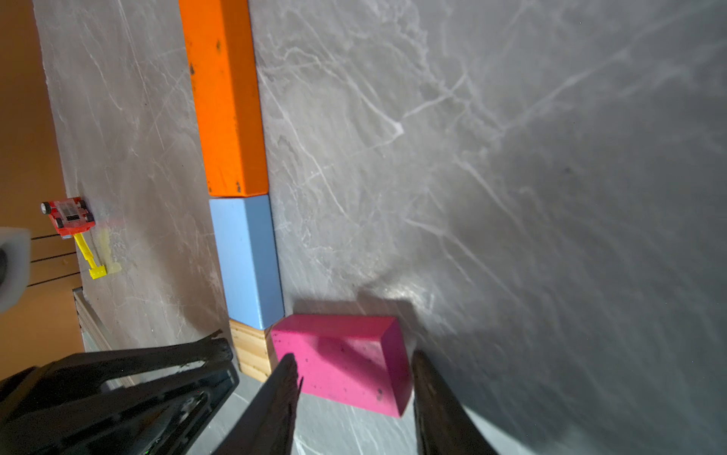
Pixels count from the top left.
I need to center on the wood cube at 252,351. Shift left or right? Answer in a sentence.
The side of the gripper that the wood cube at 252,351 is on is the left.
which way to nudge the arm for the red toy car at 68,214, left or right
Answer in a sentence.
Relative to the end effector, the red toy car at 68,214 falls on the left.
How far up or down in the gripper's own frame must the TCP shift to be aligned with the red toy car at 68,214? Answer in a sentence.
The up/down offset of the red toy car at 68,214 from the tool axis, in the gripper's own frame, is 3.0 cm down.
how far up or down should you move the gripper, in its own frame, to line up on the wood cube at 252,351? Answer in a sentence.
The TCP, moving up or down in the gripper's frame to center on the wood cube at 252,351, needs to go 2.6 cm down.
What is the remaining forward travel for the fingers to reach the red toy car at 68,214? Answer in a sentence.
The forward offset of the red toy car at 68,214 from the gripper's fingertips along the approach axis is 18.6 cm.
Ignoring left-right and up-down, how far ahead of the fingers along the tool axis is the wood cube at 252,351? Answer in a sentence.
The fingertips would draw even with the wood cube at 252,351 after a forward move of 2.7 cm.
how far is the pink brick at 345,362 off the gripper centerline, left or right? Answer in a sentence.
The side offset from the fingertips to the pink brick at 345,362 works out to 0.4 cm left.
